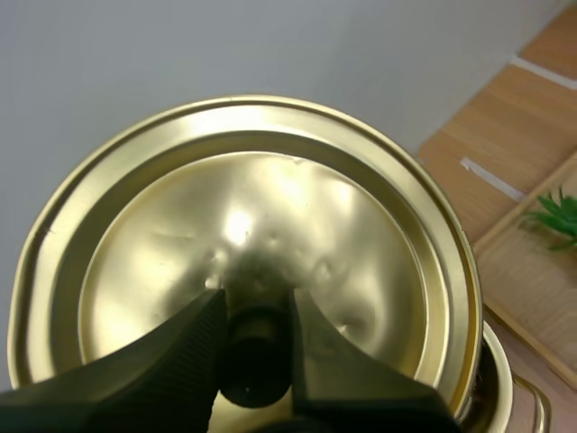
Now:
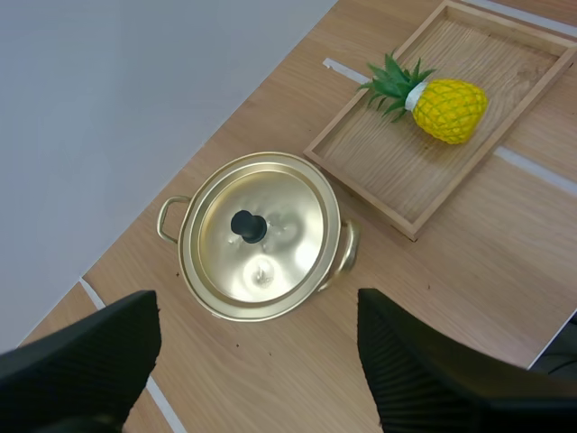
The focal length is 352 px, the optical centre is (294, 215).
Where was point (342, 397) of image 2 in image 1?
out of view
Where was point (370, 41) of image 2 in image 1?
[516, 146]
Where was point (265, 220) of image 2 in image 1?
hidden
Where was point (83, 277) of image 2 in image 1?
hidden
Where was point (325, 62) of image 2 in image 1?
[463, 162]
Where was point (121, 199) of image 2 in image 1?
hidden
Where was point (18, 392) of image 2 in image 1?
on the gripper
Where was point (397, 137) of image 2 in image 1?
[555, 267]
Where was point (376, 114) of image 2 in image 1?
[529, 236]
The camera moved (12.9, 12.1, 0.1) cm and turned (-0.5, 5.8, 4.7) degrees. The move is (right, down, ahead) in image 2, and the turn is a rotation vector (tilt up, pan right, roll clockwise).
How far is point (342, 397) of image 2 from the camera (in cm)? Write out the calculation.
In image 1: out of view, so can't triangulate
Estimated depth: about 33.5 cm
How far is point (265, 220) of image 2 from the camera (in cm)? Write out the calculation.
In image 1: hidden, so can't triangulate
Estimated depth: about 33.7 cm
